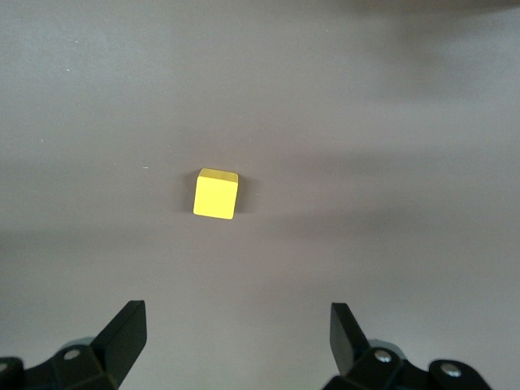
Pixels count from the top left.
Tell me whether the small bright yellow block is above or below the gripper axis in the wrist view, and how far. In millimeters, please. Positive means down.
-46
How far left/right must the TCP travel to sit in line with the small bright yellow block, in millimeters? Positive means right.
-41
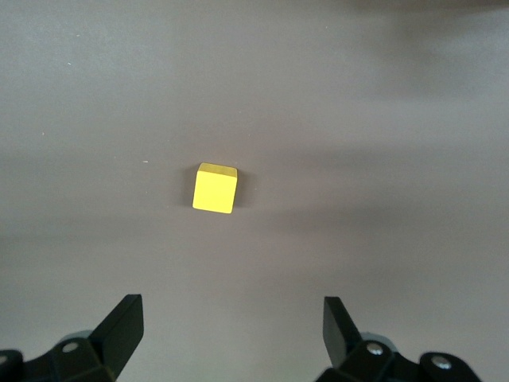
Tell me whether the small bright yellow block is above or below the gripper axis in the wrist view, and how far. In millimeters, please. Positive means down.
-48
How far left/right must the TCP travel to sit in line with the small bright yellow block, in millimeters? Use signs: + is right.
-35
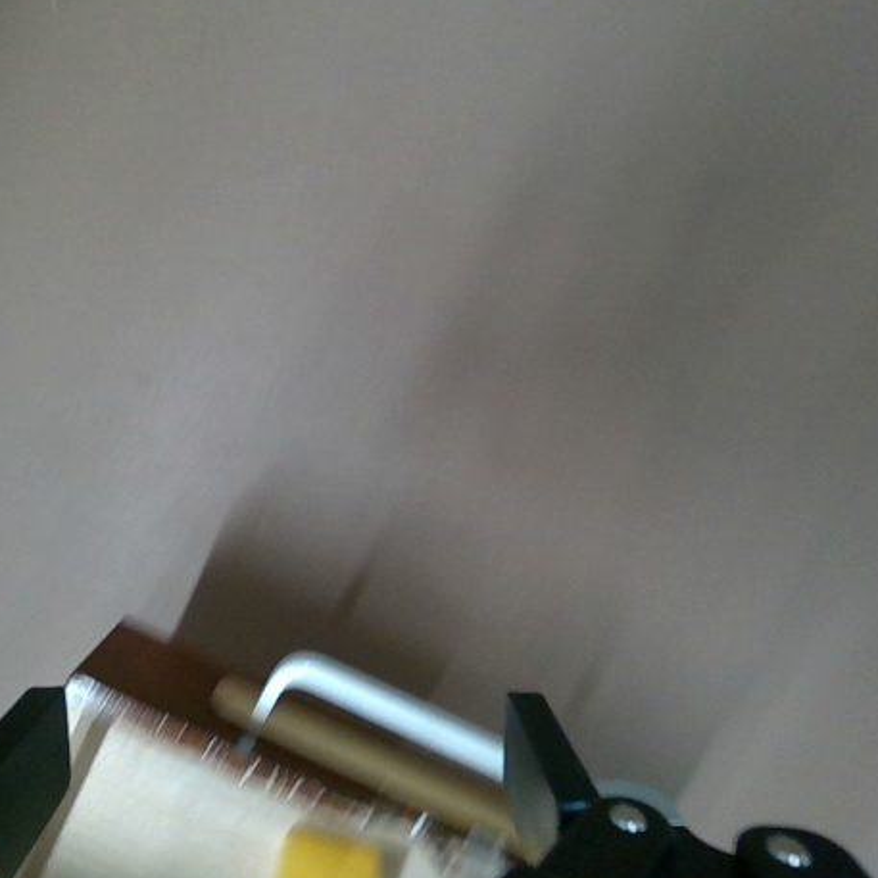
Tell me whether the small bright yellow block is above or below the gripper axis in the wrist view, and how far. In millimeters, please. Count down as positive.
177
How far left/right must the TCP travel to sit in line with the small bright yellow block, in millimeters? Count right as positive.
3
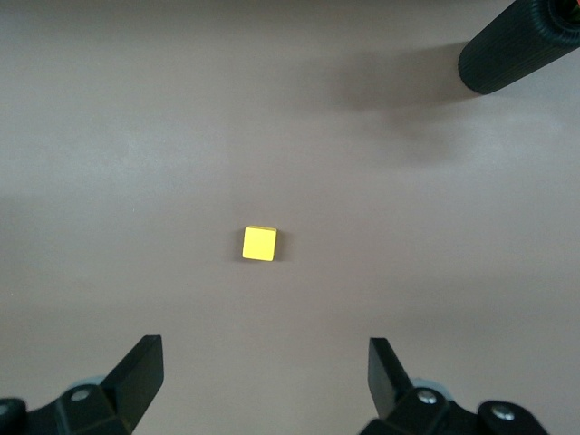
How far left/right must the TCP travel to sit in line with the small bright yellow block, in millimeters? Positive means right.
-39
